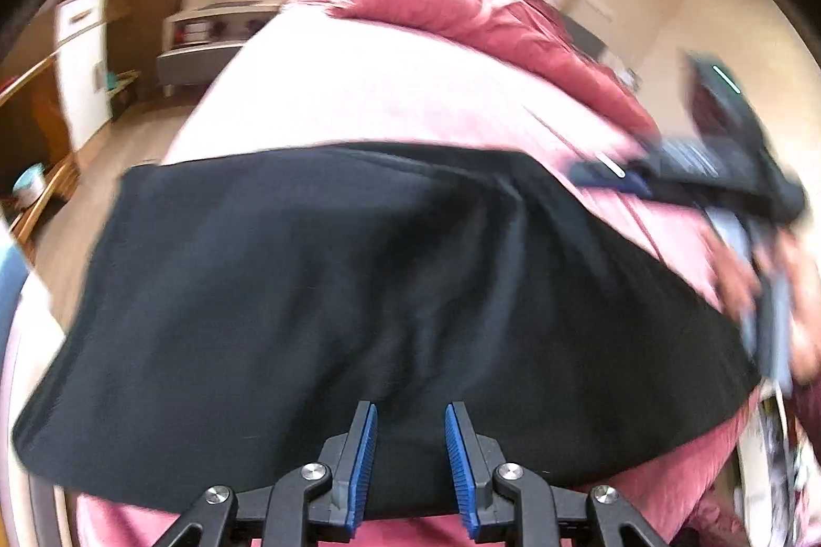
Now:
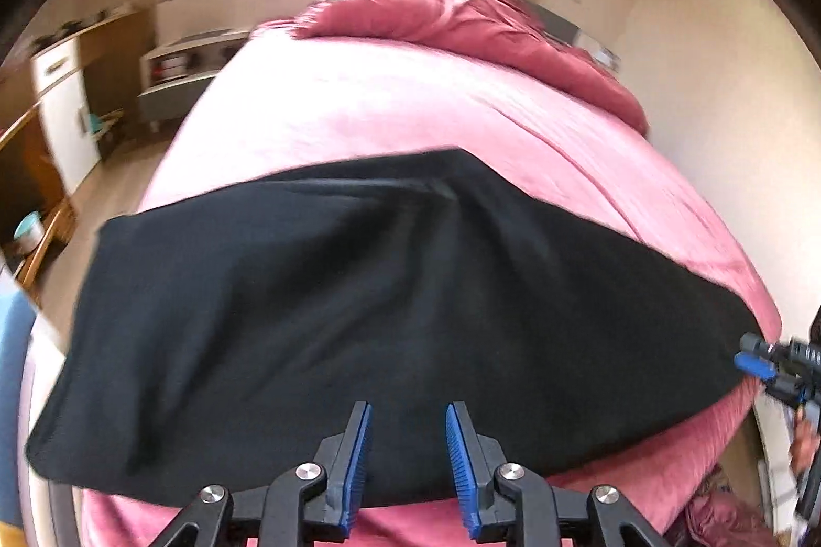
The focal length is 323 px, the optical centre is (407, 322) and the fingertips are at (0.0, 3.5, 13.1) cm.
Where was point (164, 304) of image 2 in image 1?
[193, 269]
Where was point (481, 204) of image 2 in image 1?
[544, 208]
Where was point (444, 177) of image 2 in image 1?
[508, 175]
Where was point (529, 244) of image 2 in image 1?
[582, 253]
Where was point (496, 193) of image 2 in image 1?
[557, 200]
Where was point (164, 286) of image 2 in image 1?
[194, 247]
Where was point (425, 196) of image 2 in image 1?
[491, 190]
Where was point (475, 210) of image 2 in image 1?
[538, 212]
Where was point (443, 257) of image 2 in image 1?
[509, 253]
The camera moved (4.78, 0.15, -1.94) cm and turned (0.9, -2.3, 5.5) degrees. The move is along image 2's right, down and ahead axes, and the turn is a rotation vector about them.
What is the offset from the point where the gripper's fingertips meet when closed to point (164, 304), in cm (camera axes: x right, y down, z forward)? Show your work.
Match in image 1: (193, 269)
Lens distortion: too large to triangulate
Estimated depth ≈ 16.3 cm
Right of the camera ≈ -15.5 cm
Down from the camera ≈ -1.2 cm
From the fingertips = (right, down, depth) - fingertips = (-15.5, -1.2, 16.3) - (0.0, 3.5, 13.1) = (-15.5, -4.7, 3.2) cm
Would closing now pinch that exact spot? no
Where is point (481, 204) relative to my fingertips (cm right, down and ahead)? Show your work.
Match in image 1: (544, 208)
Lens distortion: too large to triangulate
Estimated depth ≈ 26.9 cm
Right of the camera ≈ 6.6 cm
Down from the camera ≈ -10.6 cm
From the fingertips = (right, down, depth) - fingertips = (6.6, -10.6, 26.9) - (0.0, 3.5, 13.1) = (6.6, -14.1, 13.8) cm
Would closing now pinch that exact spot? no
